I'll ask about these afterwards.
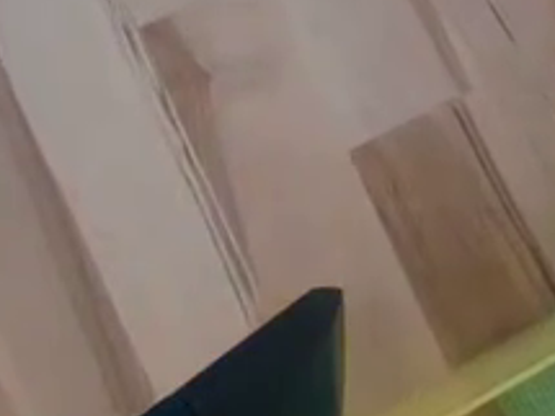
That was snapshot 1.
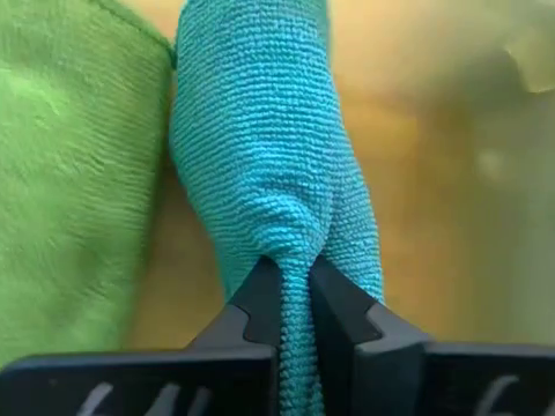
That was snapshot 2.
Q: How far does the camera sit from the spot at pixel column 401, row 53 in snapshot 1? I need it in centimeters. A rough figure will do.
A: Its depth is about 26 cm.
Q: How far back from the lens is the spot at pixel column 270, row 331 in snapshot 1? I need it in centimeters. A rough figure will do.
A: About 9 cm.
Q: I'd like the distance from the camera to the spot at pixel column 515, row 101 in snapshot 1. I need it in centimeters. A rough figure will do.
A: Somewhere near 25 cm.
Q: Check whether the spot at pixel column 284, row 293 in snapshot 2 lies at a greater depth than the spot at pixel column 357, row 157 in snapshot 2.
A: no
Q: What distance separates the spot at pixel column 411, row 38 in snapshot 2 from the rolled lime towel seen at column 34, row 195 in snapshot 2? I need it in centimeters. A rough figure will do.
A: About 16 cm, straight-line.
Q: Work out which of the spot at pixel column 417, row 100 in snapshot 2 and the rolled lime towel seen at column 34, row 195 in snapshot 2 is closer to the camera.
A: The rolled lime towel seen at column 34, row 195 in snapshot 2 is closer to the camera.
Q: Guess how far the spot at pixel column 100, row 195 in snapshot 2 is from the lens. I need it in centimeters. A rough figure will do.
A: Its depth is about 11 cm.
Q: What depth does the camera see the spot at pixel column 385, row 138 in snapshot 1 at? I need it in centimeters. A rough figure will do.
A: 26 cm, roughly.
